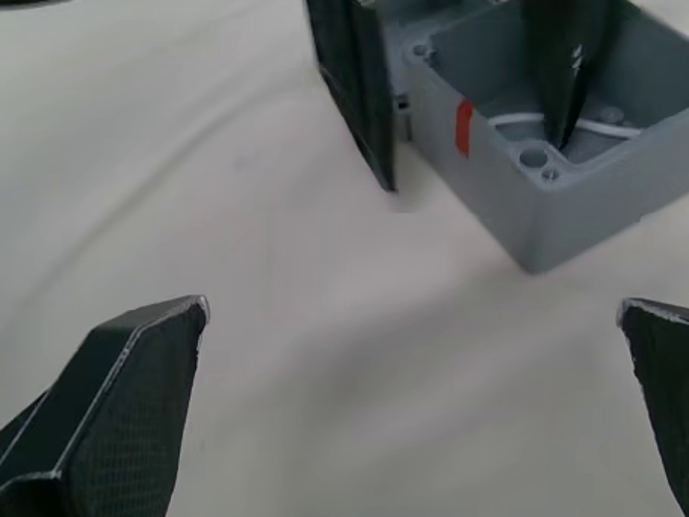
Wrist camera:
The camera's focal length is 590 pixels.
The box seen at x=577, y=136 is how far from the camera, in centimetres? 19.9
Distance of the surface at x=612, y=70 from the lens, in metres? 0.196
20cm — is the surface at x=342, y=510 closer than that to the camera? Yep.
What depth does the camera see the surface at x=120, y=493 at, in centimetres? 6.7
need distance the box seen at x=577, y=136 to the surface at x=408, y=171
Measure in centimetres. 5.8
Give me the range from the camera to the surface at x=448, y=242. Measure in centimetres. 18.6
